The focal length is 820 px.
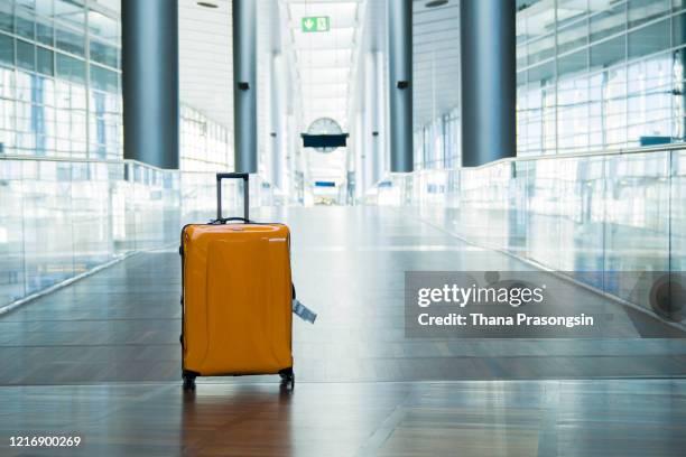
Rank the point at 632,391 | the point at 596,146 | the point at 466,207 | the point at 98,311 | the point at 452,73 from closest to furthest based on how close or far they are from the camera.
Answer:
1. the point at 632,391
2. the point at 98,311
3. the point at 466,207
4. the point at 596,146
5. the point at 452,73

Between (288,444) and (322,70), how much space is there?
2119 inches

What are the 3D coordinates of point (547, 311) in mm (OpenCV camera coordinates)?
(1649, 673, 6602)

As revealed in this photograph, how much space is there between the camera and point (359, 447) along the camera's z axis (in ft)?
10.6

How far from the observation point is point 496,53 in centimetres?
1492

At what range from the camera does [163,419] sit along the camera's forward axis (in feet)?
11.9

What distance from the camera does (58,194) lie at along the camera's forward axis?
8.56 metres

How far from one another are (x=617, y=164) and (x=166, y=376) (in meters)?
4.60

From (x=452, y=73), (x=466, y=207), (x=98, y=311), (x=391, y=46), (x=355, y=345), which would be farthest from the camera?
(x=452, y=73)

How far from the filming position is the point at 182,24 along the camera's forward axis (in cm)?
3631

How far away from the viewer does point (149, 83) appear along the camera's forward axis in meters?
14.9

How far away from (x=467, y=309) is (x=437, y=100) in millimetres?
48236

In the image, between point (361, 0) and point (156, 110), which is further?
point (361, 0)

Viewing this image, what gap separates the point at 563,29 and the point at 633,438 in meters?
27.7

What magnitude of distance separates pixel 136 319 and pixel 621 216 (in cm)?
420

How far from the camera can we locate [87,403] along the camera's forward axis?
3.89 m

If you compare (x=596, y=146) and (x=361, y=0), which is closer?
(x=596, y=146)

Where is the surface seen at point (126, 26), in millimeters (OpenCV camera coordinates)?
(-3904, -3641, 14742)

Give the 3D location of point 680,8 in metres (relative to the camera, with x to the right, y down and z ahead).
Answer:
(8.25, -5.37, 19.98)

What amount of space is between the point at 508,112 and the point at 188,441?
41.5 feet

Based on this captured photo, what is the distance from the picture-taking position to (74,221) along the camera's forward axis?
30.2 ft

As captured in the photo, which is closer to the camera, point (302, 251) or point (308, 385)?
point (308, 385)

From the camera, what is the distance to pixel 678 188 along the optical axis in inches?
237
